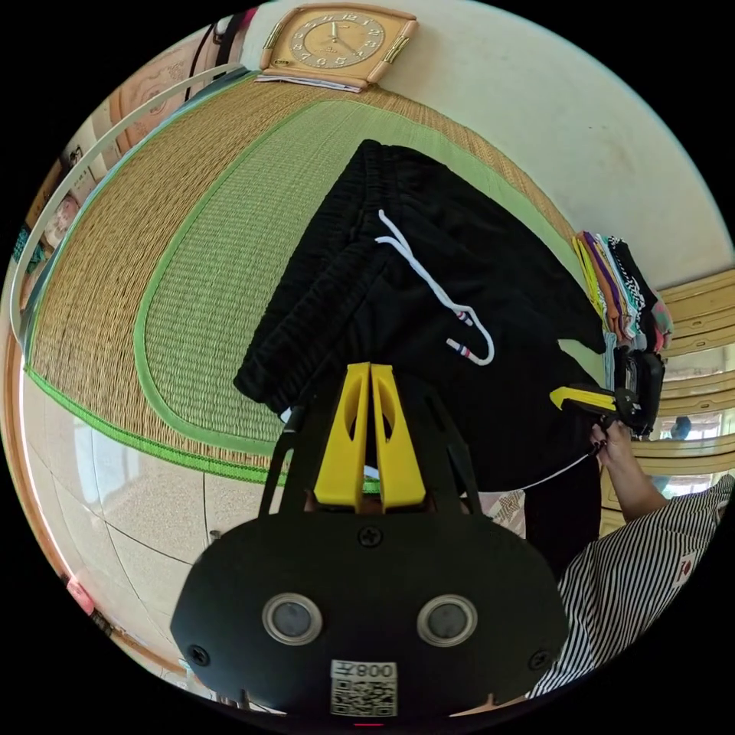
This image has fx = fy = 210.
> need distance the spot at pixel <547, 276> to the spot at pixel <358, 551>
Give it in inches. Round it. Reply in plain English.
Between the spot at pixel <547, 276> and the spot at pixel <358, 551>, the distance is 24 inches.
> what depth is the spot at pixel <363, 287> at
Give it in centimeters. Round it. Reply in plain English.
In camera coordinates, the spot at pixel <363, 287> has a depth of 21 centimeters.
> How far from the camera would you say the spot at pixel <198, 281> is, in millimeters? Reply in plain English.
Relative to the camera, the spot at pixel <198, 281> sits at a depth of 165 millimeters.
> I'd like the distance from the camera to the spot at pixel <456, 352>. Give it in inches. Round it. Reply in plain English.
In this image, the depth of the spot at pixel <456, 352> is roughly 10 inches.
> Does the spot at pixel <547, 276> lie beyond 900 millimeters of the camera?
nope
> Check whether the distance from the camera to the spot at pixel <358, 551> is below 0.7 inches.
nope
